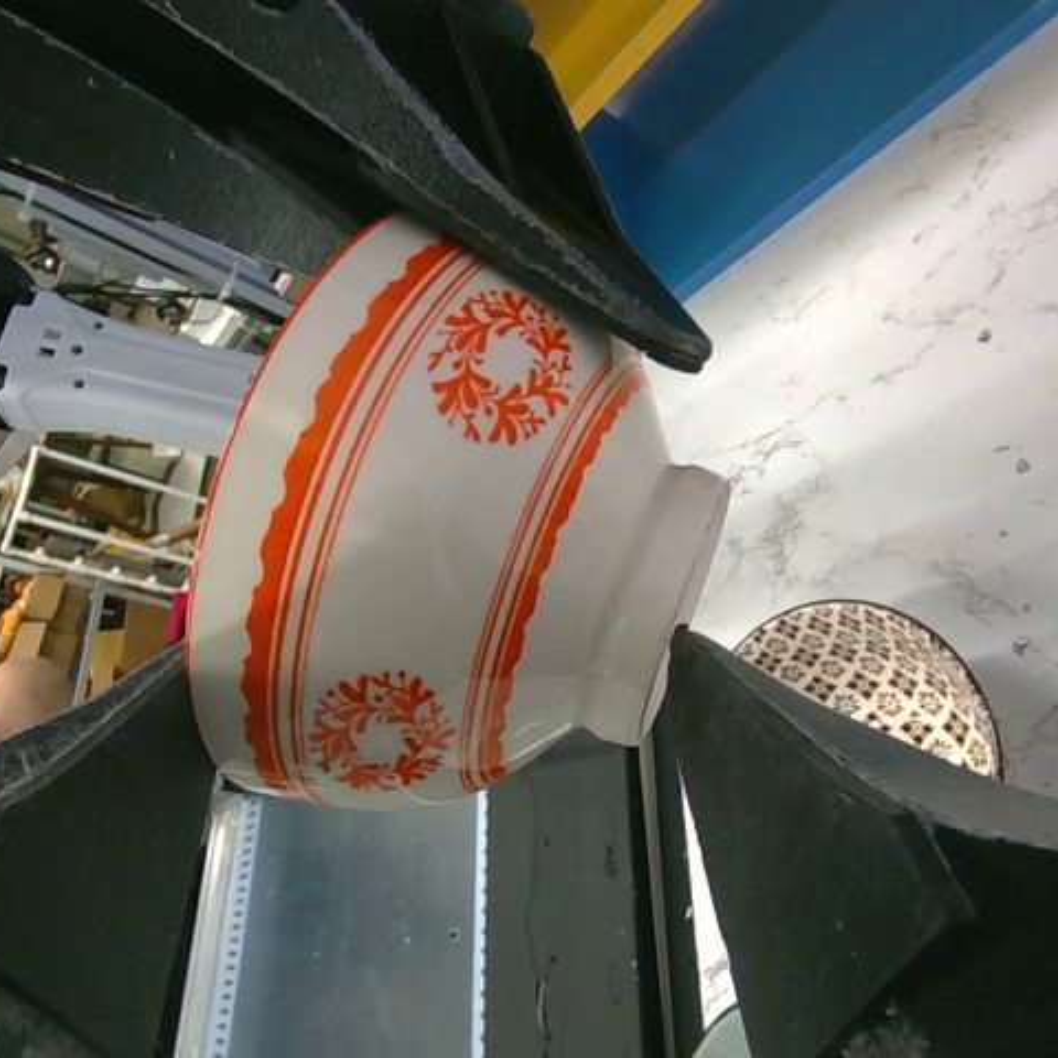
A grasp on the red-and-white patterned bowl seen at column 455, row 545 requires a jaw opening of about 6.9 cm.
